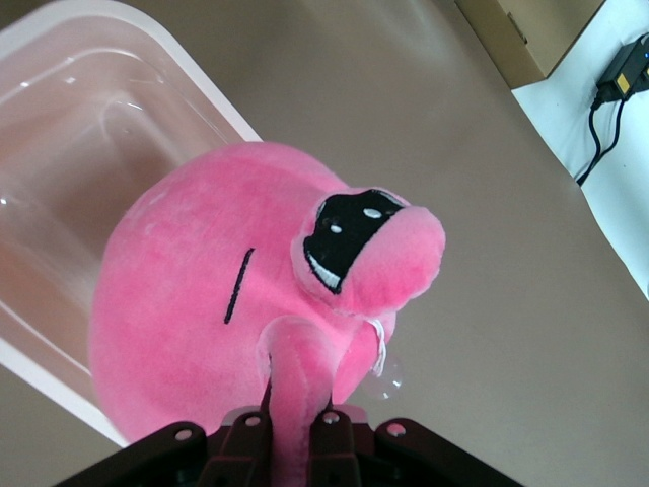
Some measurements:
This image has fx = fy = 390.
1. Checking: how far is the spot at pixel (626, 321) from the toy at (224, 305)?
About 85.6 cm apart.
2. Give me the depth of the toy at (224, 305).
Close to 20.5 cm.
3. In three-dimensional space, how far apart are the spot at pixel (350, 58) and the spot at pixel (397, 159)?
Close to 14.4 cm.
4. quick check: the spot at pixel (184, 54) or the spot at pixel (626, 321) closer to cam?
Pretty sure it's the spot at pixel (184, 54).
5. how far the spot at pixel (498, 61) from the spot at pixel (208, 444)
Roughly 65.7 cm.
6. Roughly how far is the spot at pixel (483, 322) from the spot at pixel (184, 54) in the actual scene?
About 54.6 cm apart.
7. Need to know if the spot at pixel (397, 159) is further from the camera than the spot at pixel (208, 444).
yes
